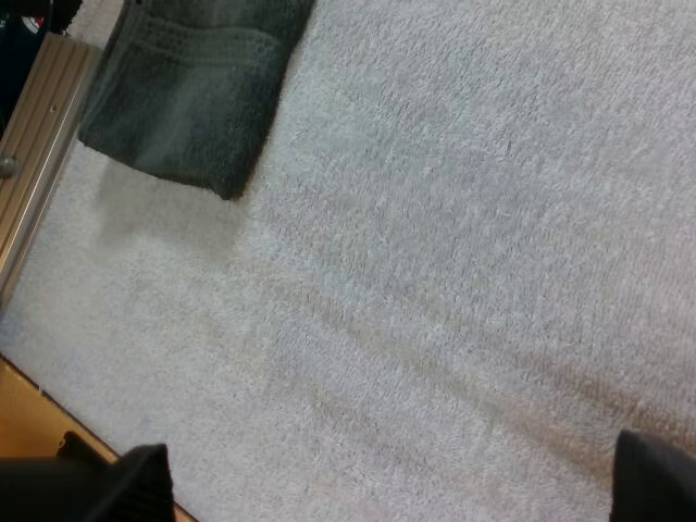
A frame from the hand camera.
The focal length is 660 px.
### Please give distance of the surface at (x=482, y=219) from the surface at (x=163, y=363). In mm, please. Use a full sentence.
Between the surface at (x=482, y=219) and the surface at (x=163, y=363), the distance is 237 millimetres.

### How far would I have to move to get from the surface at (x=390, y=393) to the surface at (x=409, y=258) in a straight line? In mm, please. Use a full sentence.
Measured point to point, the surface at (x=390, y=393) and the surface at (x=409, y=258) are 73 millimetres apart.

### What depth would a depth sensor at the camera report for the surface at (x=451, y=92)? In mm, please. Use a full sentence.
In this image, the depth of the surface at (x=451, y=92) is roughly 361 millimetres.

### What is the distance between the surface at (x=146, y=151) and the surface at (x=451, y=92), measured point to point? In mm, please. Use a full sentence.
The 3D distance between the surface at (x=146, y=151) and the surface at (x=451, y=92) comes to 218 millimetres.

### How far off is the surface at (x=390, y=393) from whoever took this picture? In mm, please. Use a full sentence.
The surface at (x=390, y=393) appears at a camera distance of 353 millimetres.

